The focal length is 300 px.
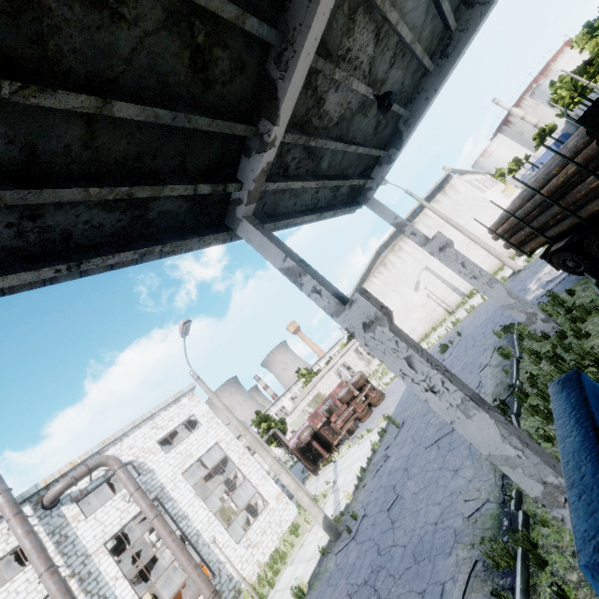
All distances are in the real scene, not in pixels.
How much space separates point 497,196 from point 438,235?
83.2ft

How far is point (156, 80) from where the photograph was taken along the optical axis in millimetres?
3707

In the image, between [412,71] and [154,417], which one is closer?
[412,71]

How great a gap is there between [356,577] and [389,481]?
3.58 m

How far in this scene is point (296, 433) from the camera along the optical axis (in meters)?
26.0

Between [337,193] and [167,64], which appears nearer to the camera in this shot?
[167,64]

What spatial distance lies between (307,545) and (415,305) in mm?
21296

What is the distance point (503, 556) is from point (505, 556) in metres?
0.09

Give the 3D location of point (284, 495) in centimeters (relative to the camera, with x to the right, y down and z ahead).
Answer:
(-102, 1300, 1986)

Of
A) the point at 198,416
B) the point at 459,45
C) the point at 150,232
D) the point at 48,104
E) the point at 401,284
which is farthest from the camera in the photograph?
the point at 401,284

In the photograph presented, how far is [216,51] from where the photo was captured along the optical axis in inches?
159

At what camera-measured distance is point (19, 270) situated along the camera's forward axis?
142 inches

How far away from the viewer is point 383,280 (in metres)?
29.6

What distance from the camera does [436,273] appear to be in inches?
1051

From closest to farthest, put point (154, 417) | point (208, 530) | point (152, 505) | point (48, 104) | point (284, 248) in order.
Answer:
1. point (48, 104)
2. point (284, 248)
3. point (152, 505)
4. point (208, 530)
5. point (154, 417)

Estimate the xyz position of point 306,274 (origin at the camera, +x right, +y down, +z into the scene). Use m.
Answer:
(0.13, -0.46, 5.54)

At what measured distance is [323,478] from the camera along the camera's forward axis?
2069 cm

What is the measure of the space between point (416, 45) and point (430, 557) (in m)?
12.1

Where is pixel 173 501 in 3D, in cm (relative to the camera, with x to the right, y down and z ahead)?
(-720, 1153, 1712)

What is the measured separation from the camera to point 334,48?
572 cm

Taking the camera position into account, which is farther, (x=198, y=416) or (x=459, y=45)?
(x=198, y=416)

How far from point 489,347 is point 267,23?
1410 cm

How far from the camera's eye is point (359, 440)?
1980 cm
